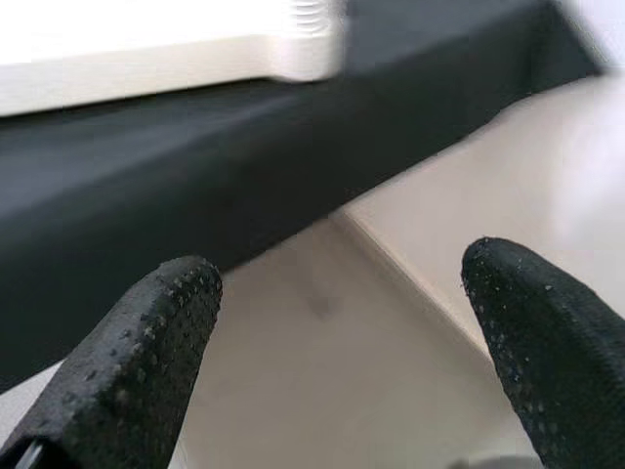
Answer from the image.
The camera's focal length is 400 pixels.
(1) The spot at (189,358) is how far from the camera?
A: 81 millimetres
B: 113 millimetres
Solution: A
(2) How far from the camera would you say the spot at (575,27) is?
A: 136 millimetres
B: 422 millimetres
C: 240 millimetres
D: 742 millimetres
Solution: B
(3) I'm trying to figure out how much farther back the spot at (251,112) is than the spot at (175,288). Any idea?
A: 372 millimetres
B: 183 millimetres
Solution: B
(4) Tell me the distance from the camera to the spot at (120,182).
A: 440 millimetres
B: 221 millimetres
Solution: B
